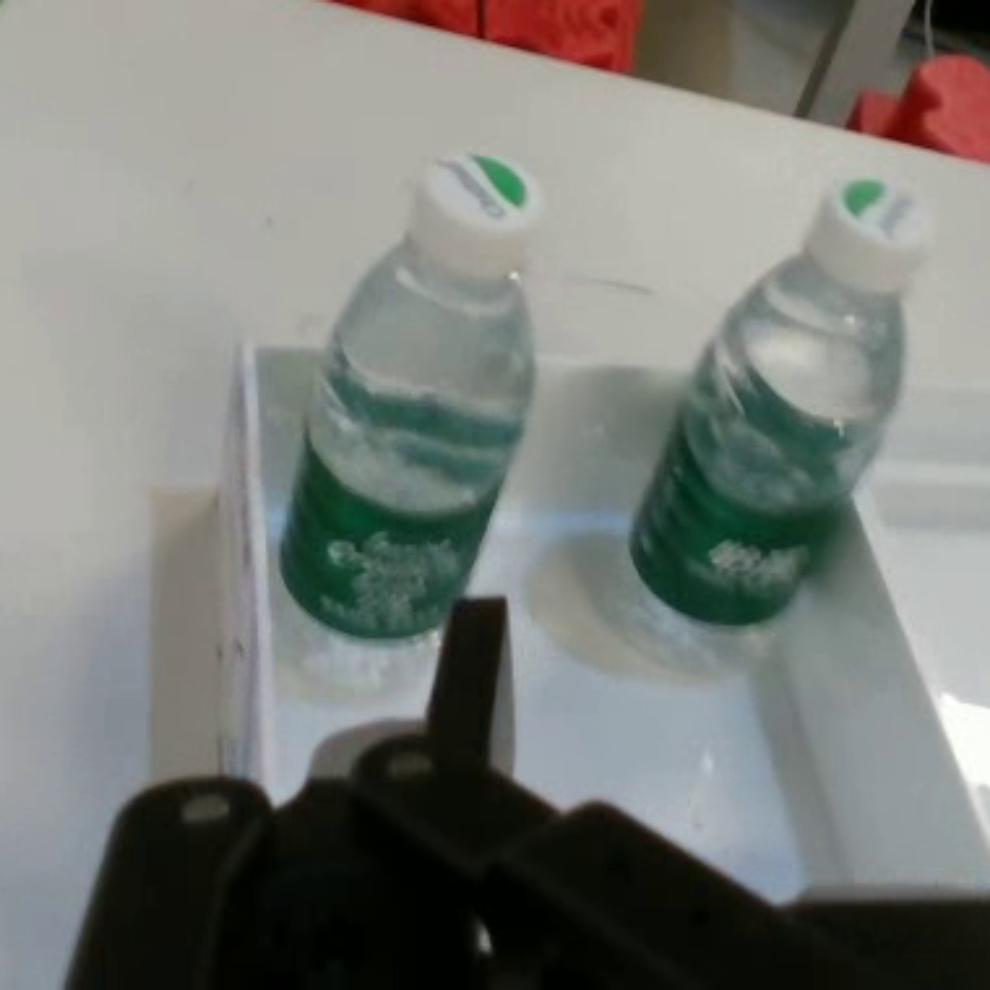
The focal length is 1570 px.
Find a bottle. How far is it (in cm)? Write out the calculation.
Pixel: (425, 376)
Opposite edges: (317, 388), (514, 454)
Apparent span = √((514 - 317)² + (454 - 388)²) = 208 px
Real span ≈ 5.7 cm
Distance = focal length · real span / apparent span = 1570 · 5.7 / 208 = 43.0 cm
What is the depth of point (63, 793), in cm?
45.5
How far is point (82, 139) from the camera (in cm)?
66.5
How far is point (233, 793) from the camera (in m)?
0.12
